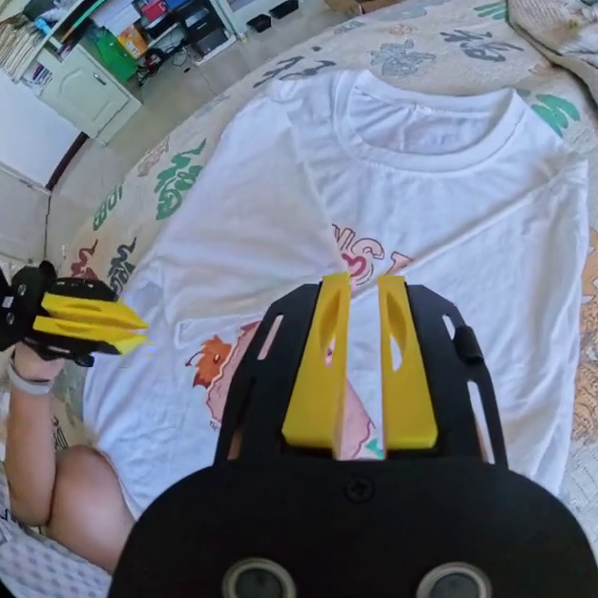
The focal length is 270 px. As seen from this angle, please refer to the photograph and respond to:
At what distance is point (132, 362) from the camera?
0.983ft

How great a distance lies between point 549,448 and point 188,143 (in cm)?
54.8

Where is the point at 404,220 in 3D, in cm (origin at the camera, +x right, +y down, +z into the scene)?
(8.8, -6.7, 20.6)

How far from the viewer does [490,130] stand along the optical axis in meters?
0.18

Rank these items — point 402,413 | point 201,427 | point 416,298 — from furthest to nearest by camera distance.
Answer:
point 201,427, point 416,298, point 402,413

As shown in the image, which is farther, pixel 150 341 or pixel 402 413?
pixel 150 341

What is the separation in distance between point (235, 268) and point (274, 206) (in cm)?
7.2

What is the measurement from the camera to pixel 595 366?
124 millimetres

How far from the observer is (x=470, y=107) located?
186mm

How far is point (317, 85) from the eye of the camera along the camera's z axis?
277mm

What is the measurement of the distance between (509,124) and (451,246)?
0.14 m

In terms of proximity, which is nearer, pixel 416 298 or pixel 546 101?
pixel 416 298

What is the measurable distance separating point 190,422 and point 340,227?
24.2 cm

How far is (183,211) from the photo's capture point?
12.14 inches

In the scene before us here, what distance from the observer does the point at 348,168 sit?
0.771ft

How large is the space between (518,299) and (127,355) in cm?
42.0

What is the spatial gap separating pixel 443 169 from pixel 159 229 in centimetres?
33.7

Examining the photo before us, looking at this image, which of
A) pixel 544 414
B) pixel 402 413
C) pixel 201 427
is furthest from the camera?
pixel 201 427

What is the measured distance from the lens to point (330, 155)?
246 mm

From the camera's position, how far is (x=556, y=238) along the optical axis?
15.4cm

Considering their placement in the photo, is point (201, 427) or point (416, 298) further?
point (201, 427)

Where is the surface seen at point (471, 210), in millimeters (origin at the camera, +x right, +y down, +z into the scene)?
(144, -76, 186)

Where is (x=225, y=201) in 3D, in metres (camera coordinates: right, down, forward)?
(-0.085, -0.105, 0.285)
